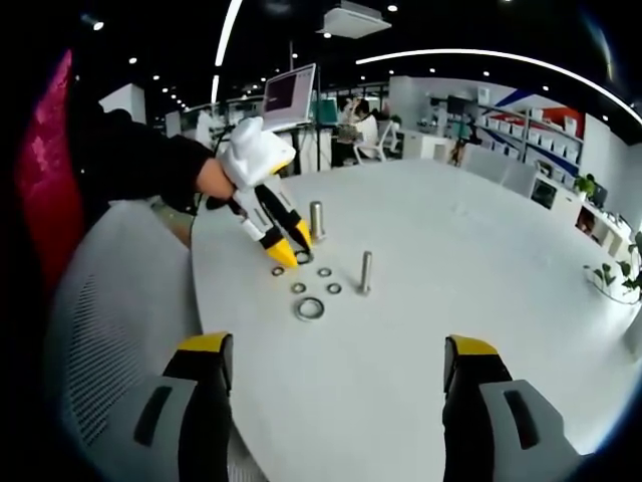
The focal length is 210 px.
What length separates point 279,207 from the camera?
29.8 centimetres

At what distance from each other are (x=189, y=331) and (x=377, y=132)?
2648 mm

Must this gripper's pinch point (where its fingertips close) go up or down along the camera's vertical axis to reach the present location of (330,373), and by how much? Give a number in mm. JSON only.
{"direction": "down", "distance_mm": 59}

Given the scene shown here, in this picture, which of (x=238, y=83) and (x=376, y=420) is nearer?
(x=376, y=420)

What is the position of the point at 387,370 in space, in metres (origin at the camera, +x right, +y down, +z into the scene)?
(0.055, 0.120, 0.175)

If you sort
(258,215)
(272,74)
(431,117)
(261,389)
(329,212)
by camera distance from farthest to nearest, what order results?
(272,74) > (431,117) > (329,212) > (258,215) > (261,389)

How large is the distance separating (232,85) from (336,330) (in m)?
5.87

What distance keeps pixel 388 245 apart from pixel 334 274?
11.4 centimetres

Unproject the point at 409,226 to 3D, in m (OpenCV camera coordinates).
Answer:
(0.156, -0.037, 0.399)

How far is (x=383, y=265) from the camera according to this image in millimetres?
305

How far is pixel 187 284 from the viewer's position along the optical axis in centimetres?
27.6

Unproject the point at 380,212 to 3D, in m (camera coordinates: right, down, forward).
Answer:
(0.109, -0.071, 0.450)

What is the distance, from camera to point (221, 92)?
12.128 feet

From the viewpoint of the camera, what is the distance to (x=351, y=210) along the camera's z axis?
0.46m

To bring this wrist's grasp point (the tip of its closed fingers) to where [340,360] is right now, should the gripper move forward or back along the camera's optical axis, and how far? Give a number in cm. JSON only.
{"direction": "forward", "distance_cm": 6.1}

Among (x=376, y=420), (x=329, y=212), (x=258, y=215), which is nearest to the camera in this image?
(x=376, y=420)

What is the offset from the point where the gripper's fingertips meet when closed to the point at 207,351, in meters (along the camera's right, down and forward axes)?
(-0.055, -0.018, -0.056)

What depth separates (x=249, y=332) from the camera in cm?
21.1

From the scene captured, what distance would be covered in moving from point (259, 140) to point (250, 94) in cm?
566.2

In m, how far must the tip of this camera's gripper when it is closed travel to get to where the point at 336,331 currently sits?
0.10

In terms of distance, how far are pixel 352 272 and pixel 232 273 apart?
0.579 feet

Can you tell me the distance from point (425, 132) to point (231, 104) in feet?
15.16

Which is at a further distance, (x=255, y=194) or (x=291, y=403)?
(x=255, y=194)

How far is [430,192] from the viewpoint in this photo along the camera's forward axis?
568 millimetres

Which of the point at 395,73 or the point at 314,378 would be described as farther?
the point at 395,73

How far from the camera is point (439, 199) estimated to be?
52.6cm

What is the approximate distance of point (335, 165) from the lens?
240.4cm
